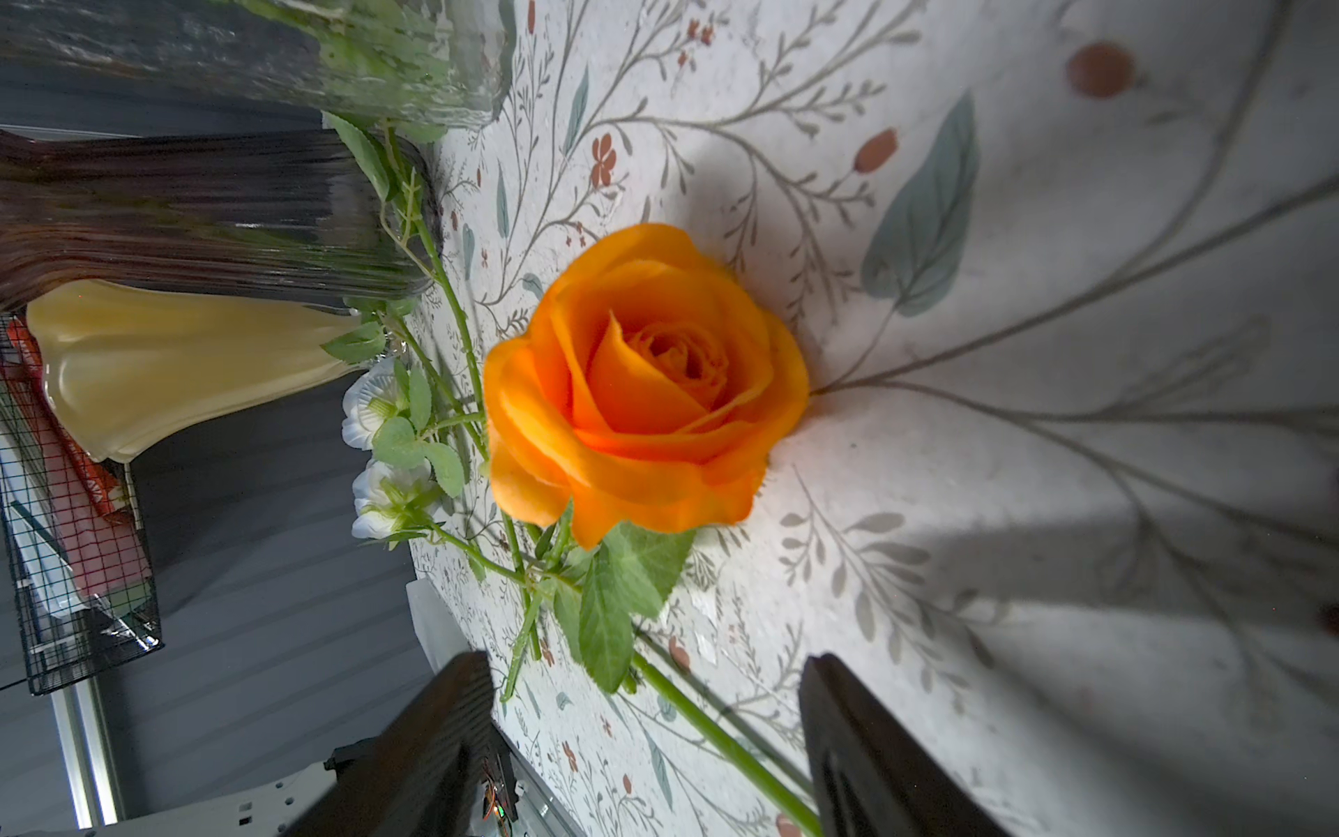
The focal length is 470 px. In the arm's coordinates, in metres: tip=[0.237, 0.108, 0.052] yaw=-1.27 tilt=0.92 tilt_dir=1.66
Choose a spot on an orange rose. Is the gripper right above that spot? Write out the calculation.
Orange rose: pixel (648, 388)
Spot straight below the gripper: (798, 582)
Error right in the image ≈ -0.013 m
Error up in the image ≈ 0.053 m
Image right, in the arm's axes = (cos(yaw), sin(yaw)) = (cos(-1.27), sin(-1.27)) = (0.296, -0.955)
Image up, in the arm's axes = (-sin(yaw), cos(yaw)) = (0.955, 0.296)
Move = error right * image right + error up * image up = -0.013 * (0.296, -0.955) + 0.053 * (0.955, 0.296) = (0.047, 0.028) m
Goal = tip + move = (0.237, 0.108) + (0.047, 0.028) = (0.284, 0.136) m
Distance to move = sqrt(0.047^2 + 0.028^2) = 0.055 m
Lined up (within 0.02 m)? 0.055 >= 0.02, so no
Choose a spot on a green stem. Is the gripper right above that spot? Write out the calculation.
Green stem: pixel (704, 725)
Spot straight below the gripper: (798, 582)
Error right in the image ≈ -0.027 m
Error up in the image ≈ -0.066 m
Image right, in the arm's axes = (cos(yaw), sin(yaw)) = (cos(-1.27), sin(-1.27)) = (0.296, -0.955)
Image up, in the arm's axes = (-sin(yaw), cos(yaw)) = (0.955, 0.296)
Move = error right * image right + error up * image up = -0.027 * (0.296, -0.955) + (-0.066) * (0.955, 0.296) = (-0.071, 0.006) m
Goal = tip + move = (0.237, 0.108) + (-0.071, 0.006) = (0.166, 0.114) m
Distance to move = sqrt((-0.071)^2 + 0.006^2) = 0.071 m
Lined up (within 0.02 m)? 0.071 >= 0.02, so no
